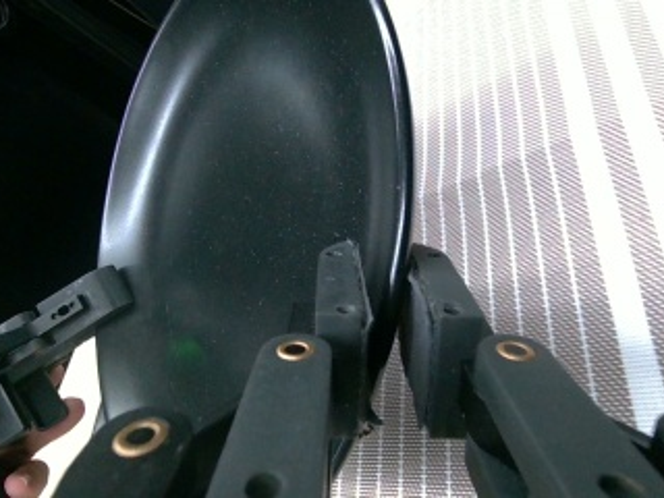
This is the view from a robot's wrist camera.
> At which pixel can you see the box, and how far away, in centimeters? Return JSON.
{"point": null, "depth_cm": null}
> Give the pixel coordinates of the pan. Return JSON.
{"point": [254, 177]}
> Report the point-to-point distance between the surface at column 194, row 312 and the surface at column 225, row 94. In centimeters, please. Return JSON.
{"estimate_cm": 10.2}
